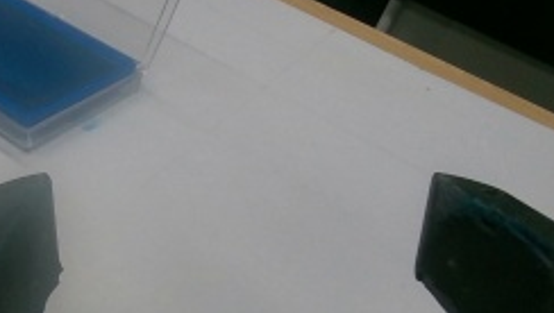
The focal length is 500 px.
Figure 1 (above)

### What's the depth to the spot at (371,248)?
Approximately 24.4 cm.

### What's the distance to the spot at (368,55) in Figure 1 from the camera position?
Approximately 42.7 cm.

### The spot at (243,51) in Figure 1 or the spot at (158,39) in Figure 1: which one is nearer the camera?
The spot at (158,39) in Figure 1.

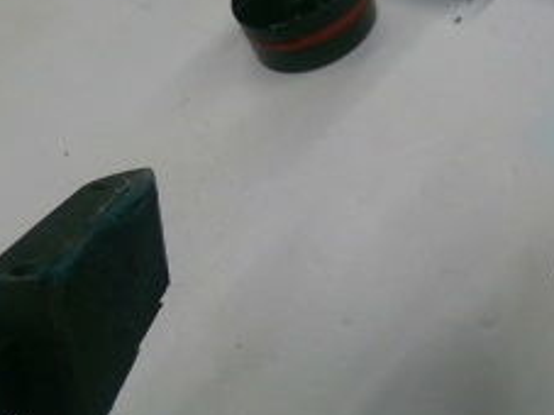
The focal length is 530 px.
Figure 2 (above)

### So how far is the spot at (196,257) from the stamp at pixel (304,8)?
Approximately 9.3 cm.

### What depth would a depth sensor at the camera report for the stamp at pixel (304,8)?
Approximately 18.8 cm.

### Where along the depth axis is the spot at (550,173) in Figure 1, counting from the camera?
Approximately 36.4 cm.

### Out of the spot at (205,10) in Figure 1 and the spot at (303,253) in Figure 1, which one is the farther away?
The spot at (205,10) in Figure 1.

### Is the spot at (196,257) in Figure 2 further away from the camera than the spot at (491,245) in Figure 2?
Yes.

